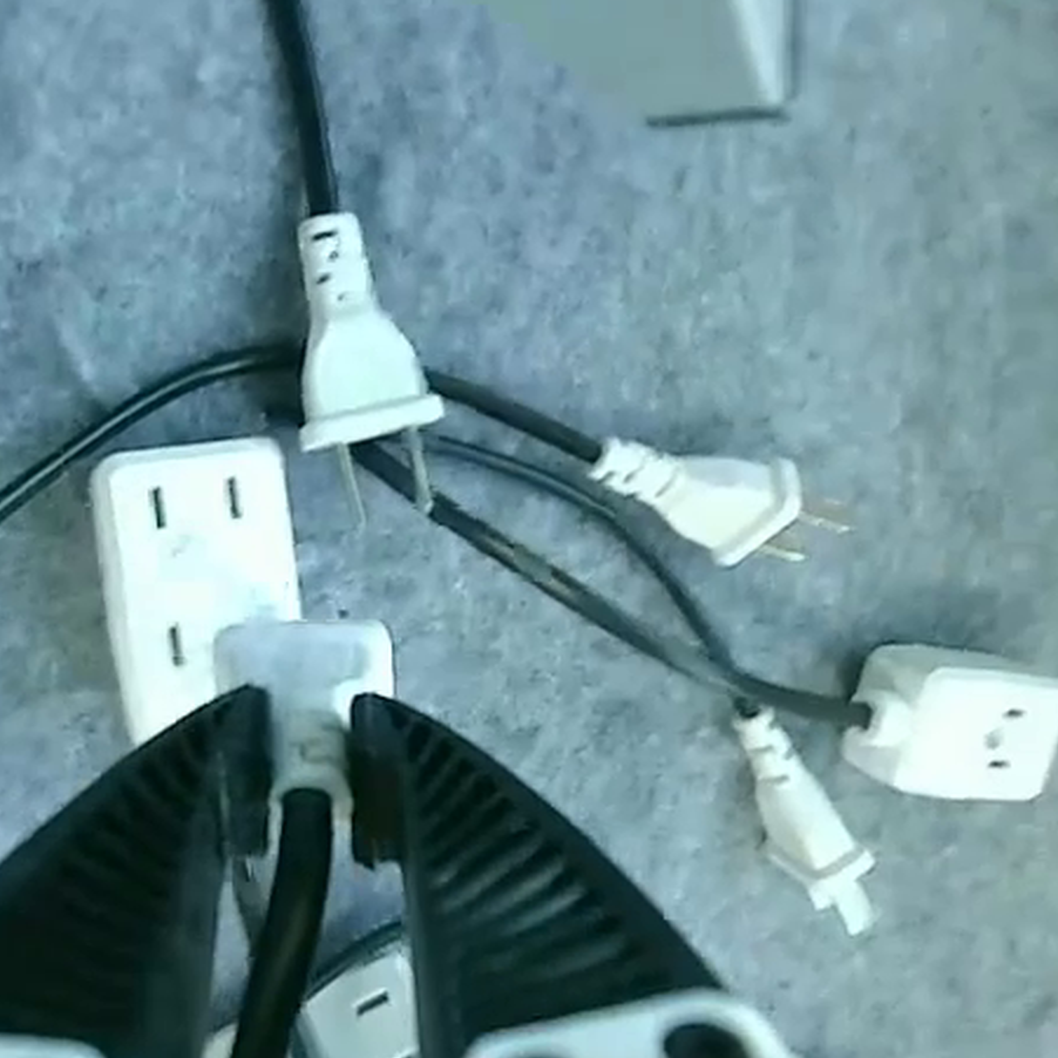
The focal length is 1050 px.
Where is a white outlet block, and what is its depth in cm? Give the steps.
Pixel: (193, 561)
Opposite edges: (104, 600), (297, 577)
Apparent span = √((297 - 104)² + (600 - 577)²) = 194 px
Actual span ≈ 3.1 cm
Distance = focal length × actual span / apparent span = 1050 × 3.1 / 194 = 16.8 cm
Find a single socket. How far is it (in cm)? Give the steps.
Pixel: (965, 726)
Opposite edges: (936, 798), (974, 653)
Apparent span = √((974 - 936)² + (798 - 653)²) = 150 px
Actual span ≈ 3.2 cm
Distance = focal length × actual span / apparent span = 1050 × 3.2 / 150 = 22.4 cm
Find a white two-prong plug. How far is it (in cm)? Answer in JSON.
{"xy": [296, 665], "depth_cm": 13.5}
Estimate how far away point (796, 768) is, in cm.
22.4
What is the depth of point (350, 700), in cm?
13.0
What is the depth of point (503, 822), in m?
0.101
